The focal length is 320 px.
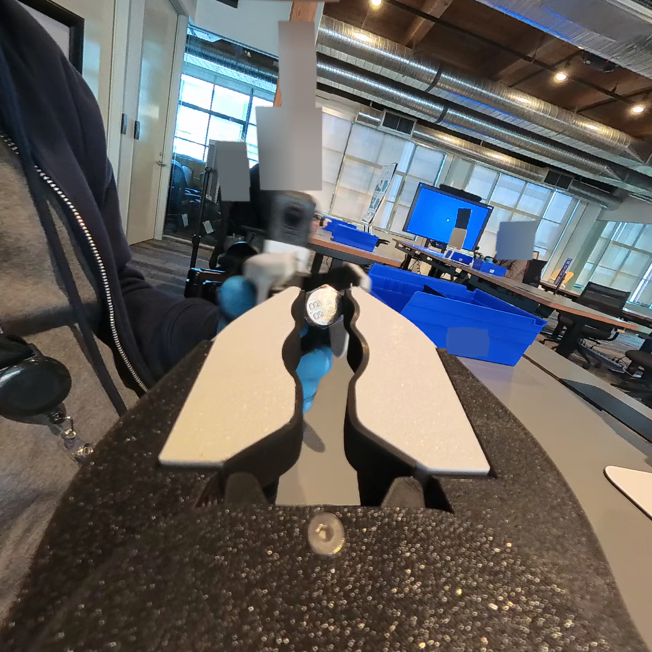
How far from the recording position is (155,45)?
9.449ft

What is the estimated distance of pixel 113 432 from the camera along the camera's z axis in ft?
0.227

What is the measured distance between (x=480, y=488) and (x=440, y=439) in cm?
1.1

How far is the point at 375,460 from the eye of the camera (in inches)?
2.83

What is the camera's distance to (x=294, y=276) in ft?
0.831

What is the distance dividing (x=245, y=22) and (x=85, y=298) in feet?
15.224

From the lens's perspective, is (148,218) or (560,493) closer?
(560,493)

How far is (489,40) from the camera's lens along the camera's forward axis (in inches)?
134.40

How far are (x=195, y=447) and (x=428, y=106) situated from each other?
5600mm

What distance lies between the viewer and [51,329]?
0.689ft

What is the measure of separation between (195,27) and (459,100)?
3.307 m

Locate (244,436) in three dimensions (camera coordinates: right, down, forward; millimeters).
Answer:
(-18, 23, 69)

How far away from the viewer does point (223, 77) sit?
184.94 inches

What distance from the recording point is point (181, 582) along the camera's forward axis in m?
0.046

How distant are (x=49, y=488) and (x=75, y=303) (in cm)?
11.8

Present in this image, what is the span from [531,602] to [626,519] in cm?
37.8

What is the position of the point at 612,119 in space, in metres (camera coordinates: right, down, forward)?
(3.846, -2.799, 4.185)

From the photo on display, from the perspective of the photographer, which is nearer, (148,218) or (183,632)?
(183,632)

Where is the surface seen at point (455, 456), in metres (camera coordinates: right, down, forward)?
(0.027, 0.027, 0.068)

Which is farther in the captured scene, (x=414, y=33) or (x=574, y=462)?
(x=414, y=33)

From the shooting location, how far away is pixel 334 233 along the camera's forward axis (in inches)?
80.18

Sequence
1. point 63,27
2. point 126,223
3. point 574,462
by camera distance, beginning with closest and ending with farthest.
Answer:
point 574,462, point 63,27, point 126,223

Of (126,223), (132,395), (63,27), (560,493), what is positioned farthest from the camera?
(126,223)
